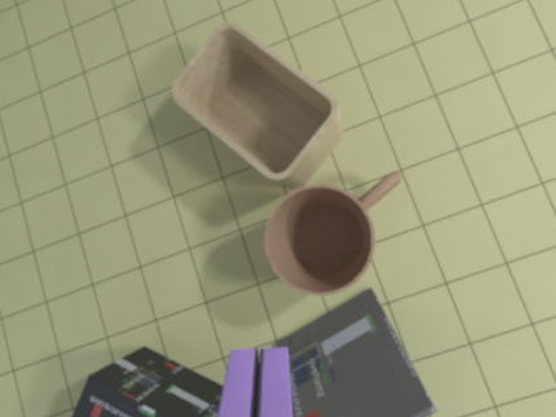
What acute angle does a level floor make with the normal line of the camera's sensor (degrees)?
78
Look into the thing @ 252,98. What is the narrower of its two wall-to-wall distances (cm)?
7.3
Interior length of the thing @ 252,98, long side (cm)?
11.7
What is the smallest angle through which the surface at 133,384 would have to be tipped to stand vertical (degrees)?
0
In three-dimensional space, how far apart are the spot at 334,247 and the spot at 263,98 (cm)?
16.1
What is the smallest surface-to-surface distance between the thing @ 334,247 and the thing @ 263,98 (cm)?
1.3
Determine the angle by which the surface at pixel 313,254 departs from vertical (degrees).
90
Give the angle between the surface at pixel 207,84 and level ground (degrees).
90
